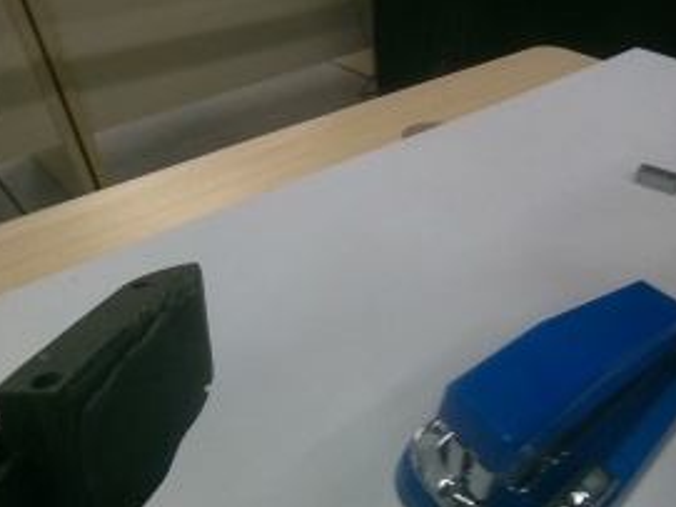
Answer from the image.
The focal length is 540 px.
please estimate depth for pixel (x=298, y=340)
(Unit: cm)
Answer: 23.0 cm
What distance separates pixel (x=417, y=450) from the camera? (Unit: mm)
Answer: 170 mm
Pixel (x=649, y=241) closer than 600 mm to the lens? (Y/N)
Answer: Y
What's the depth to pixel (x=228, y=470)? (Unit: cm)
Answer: 18.7 cm
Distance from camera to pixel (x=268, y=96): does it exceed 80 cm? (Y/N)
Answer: Y
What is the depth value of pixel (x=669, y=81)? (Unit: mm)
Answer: 420 mm
